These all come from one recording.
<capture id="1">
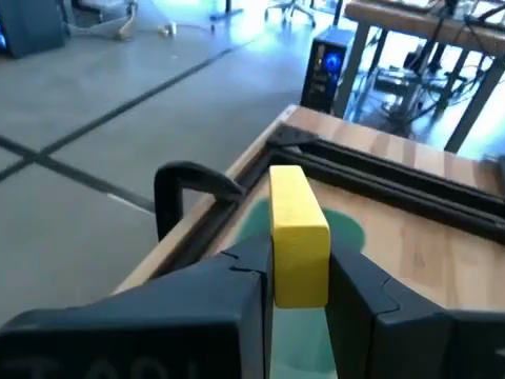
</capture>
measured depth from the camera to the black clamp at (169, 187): 0.38 m
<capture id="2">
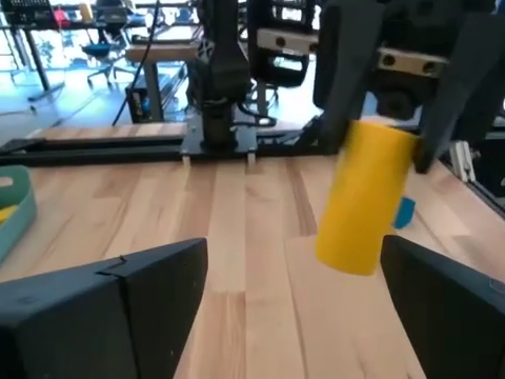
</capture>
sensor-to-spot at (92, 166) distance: 0.58 m
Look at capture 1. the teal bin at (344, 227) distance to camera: 0.31 m
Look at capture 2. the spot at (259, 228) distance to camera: 0.41 m
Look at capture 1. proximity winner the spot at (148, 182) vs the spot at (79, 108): the spot at (148, 182)
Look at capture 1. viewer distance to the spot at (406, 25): 1.35 m
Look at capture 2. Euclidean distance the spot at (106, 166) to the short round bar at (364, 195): 0.53 m
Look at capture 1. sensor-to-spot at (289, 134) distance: 0.46 m
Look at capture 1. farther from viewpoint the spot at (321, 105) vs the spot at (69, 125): the spot at (321, 105)
